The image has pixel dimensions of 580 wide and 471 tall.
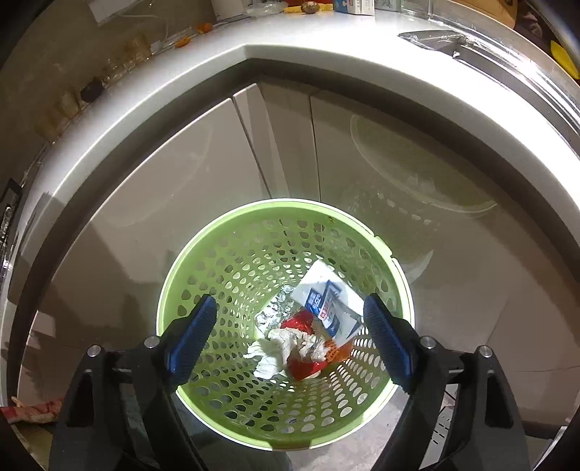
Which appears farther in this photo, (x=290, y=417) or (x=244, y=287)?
(x=244, y=287)

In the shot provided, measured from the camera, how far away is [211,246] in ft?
0.878

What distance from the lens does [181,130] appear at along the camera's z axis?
19.6 cm

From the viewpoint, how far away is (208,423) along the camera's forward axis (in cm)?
15.2

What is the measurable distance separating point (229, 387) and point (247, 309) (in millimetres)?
183

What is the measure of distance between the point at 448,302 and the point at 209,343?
0.337 metres

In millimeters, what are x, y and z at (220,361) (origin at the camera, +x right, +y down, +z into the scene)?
(-101, 180, 283)

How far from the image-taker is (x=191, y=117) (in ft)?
0.642

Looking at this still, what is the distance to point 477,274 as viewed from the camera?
16.3 centimetres

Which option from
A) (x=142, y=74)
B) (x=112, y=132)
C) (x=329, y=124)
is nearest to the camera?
(x=112, y=132)

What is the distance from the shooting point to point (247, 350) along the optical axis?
14.71 inches

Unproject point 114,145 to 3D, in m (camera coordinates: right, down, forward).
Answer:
(-0.158, -0.085, 0.143)

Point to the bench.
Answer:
(326, 40)

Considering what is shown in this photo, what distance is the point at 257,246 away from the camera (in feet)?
1.043

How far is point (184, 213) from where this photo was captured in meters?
0.272

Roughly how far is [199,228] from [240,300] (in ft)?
0.498

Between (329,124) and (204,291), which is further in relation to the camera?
(204,291)

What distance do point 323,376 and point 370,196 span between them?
0.332m
